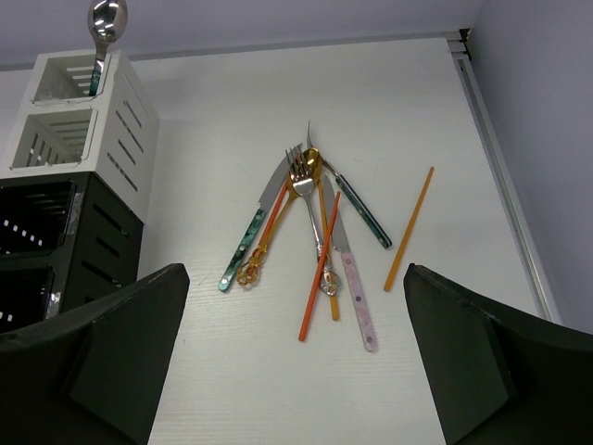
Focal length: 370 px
Reading the photo as a north-up map, which of the orange stick at 334,212 or the silver spoon at 104,20 would you reach first when walking in from its northern edge? -> the silver spoon
If the pink-handled knife at 338,236 is the target, is a leftward correction in the camera view the wrong move? -> yes
Suppose a robot labels objects in order along a horizontal pass, and the silver spoon at 104,20 gets a later label than the orange stick at 334,212. Did it start at the left or right? -> right
To stack the orange stick at 334,212 on top of the silver spoon at 104,20, which way across the picture must the orange stick at 334,212 be moved, right or left? -> left
If the pink-handled knife at 338,236 were removed, would the number of items to the right of the gripper, from the camera's view, go down? -> yes
